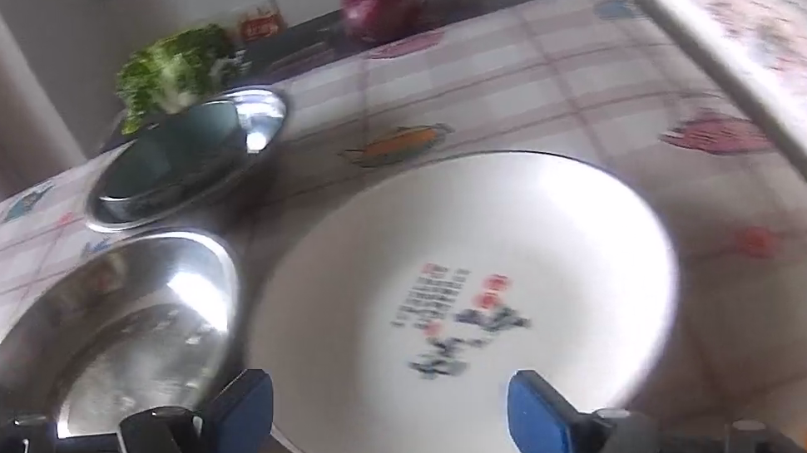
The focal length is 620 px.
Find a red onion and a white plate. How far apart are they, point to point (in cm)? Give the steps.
Red onion: pixel (380, 2), depth: about 66.7 cm
White plate: pixel (552, 261), depth: about 29.1 cm
Difference in the image plane: about 28.5 cm
Depth difference = 66.7 - 29.1 = 37.6 cm
Straight-line distance = sqrt(difference in the image plane^2 + depth difference^2) = sqrt(28.5^2 + 37.6^2) = 47.2 cm
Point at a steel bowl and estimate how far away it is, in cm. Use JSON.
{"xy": [140, 325], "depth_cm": 35.2}
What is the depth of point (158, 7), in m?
2.046
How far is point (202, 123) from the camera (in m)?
0.443
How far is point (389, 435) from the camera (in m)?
0.239
